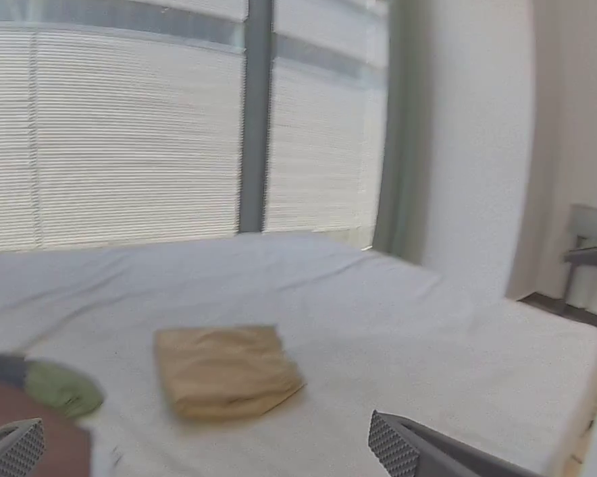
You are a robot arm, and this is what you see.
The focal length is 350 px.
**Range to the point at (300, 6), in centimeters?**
179.8 centimeters from the camera.

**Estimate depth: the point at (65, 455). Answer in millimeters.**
311 millimeters, roughly.

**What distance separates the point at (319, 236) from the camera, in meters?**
I'd say 1.872 meters.

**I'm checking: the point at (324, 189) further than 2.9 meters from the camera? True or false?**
false

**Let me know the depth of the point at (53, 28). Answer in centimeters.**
Maybe 104.7 centimeters.

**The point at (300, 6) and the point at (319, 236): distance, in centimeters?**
They're about 129.2 centimeters apart.

